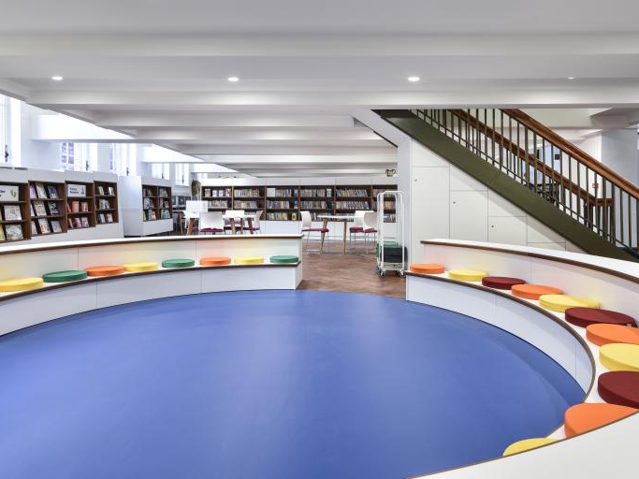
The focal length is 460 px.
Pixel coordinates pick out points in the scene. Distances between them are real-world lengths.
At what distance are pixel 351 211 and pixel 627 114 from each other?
8894 mm

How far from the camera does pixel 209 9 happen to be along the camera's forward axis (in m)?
4.21

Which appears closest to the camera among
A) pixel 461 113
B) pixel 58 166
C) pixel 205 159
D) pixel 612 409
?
pixel 612 409

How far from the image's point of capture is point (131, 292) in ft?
20.0

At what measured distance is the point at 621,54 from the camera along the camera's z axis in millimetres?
4818

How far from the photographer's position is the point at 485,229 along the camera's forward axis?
7.80 meters

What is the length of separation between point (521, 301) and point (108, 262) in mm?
5166

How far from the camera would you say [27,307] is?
4.86 metres

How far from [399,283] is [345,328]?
2888 millimetres

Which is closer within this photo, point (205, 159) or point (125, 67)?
point (125, 67)

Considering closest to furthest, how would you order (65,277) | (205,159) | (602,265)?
(602,265)
(65,277)
(205,159)

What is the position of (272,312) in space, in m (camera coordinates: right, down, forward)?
(-0.56, 0.87, 5.55)

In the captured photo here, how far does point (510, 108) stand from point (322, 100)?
9.78 ft

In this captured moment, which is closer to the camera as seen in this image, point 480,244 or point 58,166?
point 480,244

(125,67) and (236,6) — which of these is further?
(125,67)

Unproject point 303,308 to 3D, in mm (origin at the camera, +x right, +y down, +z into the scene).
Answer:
(-197, 854, 5761)

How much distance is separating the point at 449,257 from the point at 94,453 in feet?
16.3

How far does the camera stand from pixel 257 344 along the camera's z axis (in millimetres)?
4250

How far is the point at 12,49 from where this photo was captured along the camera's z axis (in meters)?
4.93

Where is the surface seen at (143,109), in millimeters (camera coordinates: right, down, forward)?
(-3209, -2365, 8504)

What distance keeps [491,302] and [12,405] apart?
431 cm

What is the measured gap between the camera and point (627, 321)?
127 inches

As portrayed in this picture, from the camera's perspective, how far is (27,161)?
11526mm
